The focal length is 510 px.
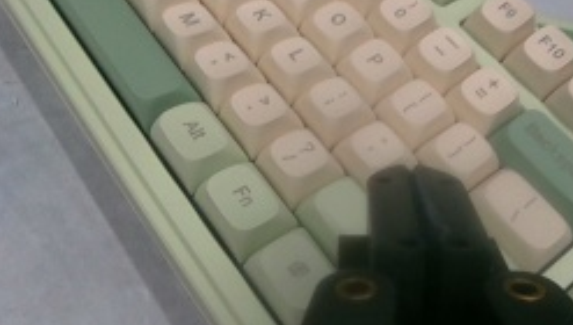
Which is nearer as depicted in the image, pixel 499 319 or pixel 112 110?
pixel 499 319

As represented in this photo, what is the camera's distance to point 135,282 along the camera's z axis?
0.146 meters

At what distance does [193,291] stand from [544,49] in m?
0.123

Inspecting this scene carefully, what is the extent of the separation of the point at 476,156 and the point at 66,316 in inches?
4.62

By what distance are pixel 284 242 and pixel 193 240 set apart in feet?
0.079

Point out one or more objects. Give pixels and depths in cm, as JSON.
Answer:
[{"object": "green Backspace key", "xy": [553, 163], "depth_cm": 12.8}]

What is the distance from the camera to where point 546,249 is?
0.388 feet

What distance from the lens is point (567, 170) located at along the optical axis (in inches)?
4.99

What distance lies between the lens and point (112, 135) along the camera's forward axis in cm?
14.8

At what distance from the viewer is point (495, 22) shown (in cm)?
15.3

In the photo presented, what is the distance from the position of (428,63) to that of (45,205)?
0.391ft

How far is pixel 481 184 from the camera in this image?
130 millimetres

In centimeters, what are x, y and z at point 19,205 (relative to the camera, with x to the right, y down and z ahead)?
(-7.5, 1.3, 15.8)

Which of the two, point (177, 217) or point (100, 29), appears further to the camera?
point (100, 29)

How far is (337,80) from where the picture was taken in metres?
0.147

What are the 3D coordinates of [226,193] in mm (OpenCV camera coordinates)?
(-14, 8, 128)

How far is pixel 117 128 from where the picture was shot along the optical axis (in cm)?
14.8
